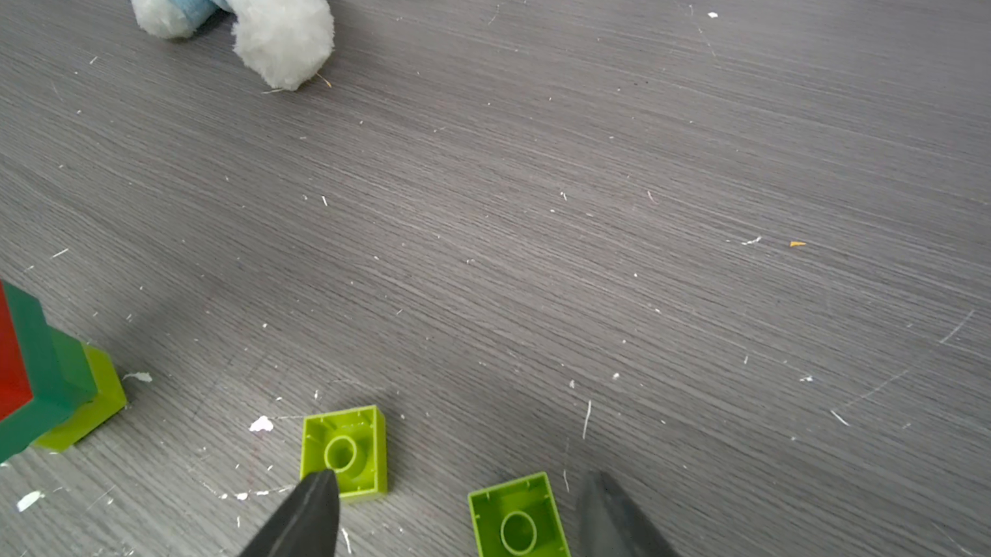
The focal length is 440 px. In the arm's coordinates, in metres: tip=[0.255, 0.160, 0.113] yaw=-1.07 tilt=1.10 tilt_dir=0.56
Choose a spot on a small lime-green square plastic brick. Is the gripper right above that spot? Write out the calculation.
Small lime-green square plastic brick: at (520, 539)
Spot straight below the gripper: (490, 532)
Offset right in the picture ≈ 0.011 m
Offset up in the picture ≈ -0.001 m
Picture right, in the arm's axes = (cos(yaw), sin(yaw)) = (cos(-1.07), sin(-1.07)) = (0.480, -0.877)
Picture up, in the arm's axes = (-sin(yaw), cos(yaw)) = (0.877, 0.480)
Move = offset right · picture right + offset up · picture up = 0.011 · (0.480, -0.877) + (-0.001) · (0.877, 0.480) = (0.004, -0.010) m
Goal = tip + move = (0.255, 0.160) + (0.004, -0.010) = (0.259, 0.150) m
Distance to move = √(0.004² + (-0.010)²) = 0.011 m
Lined up (within 0.02 m)? 0.011 < 0.02, so yes
